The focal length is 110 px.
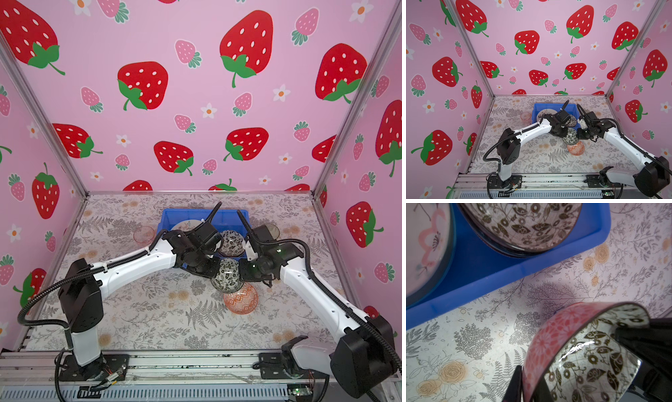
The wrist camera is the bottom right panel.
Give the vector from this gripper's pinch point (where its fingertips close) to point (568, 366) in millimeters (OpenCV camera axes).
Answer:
(45, 17, 43)

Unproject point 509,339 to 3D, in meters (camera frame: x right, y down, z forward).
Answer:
(-0.057, 0.066, 0.203)

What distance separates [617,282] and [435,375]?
0.408 meters

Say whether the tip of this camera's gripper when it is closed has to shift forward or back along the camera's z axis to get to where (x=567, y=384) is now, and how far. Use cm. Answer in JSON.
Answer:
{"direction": "forward", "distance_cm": 3.6}

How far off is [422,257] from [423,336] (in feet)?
0.368

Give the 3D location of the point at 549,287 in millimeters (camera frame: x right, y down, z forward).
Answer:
(19, -27, 221)

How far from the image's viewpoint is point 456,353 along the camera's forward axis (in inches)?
6.68

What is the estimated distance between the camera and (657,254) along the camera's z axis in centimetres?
33.3

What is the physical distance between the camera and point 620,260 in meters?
0.284

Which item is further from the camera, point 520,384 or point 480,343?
point 480,343

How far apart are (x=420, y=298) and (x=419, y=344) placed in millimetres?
80

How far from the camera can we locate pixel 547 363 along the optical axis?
6.2 cm

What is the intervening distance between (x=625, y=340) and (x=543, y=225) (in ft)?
0.459

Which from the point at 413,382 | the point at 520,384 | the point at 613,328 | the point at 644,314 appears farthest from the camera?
the point at 413,382

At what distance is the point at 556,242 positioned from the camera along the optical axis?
0.106 metres

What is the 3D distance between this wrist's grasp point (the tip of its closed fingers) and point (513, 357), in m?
0.135

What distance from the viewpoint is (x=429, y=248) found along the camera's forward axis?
112 mm

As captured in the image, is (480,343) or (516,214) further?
(480,343)

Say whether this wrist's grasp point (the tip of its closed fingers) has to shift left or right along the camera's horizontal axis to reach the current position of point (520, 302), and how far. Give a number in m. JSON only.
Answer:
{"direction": "left", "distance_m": 0.025}

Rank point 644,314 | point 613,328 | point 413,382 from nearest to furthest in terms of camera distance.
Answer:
point 644,314 < point 613,328 < point 413,382

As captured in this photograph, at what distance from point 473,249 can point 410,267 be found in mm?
74

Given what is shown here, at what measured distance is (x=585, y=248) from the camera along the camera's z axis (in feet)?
0.398

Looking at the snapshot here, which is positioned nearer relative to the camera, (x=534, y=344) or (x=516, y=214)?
(x=534, y=344)

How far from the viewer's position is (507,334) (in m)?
0.200

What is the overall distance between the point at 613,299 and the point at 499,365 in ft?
0.980

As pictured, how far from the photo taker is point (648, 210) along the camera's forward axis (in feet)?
0.969

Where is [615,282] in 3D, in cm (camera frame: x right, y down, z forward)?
(18.1, -4.3, 28.9)
